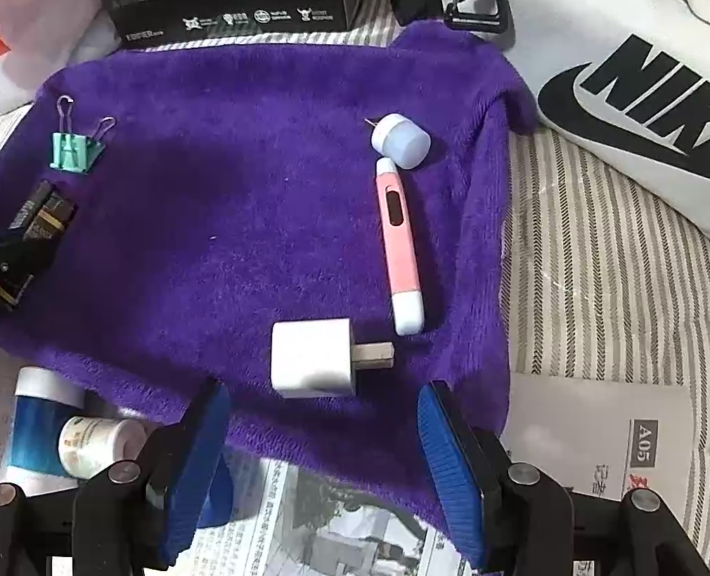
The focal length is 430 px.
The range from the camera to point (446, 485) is 9.0 centimetres.
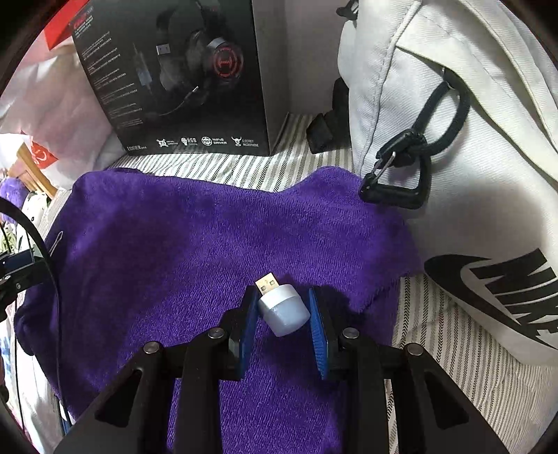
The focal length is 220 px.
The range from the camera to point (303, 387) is 10.0 centimetres.
